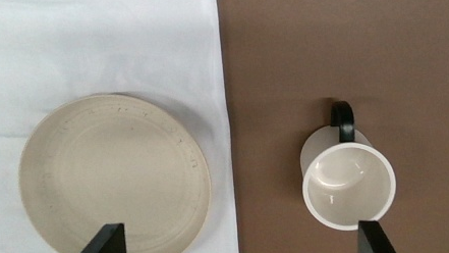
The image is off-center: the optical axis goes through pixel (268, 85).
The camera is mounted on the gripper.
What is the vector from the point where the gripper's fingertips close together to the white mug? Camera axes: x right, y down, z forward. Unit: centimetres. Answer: [11.0, 6.4, 32.4]
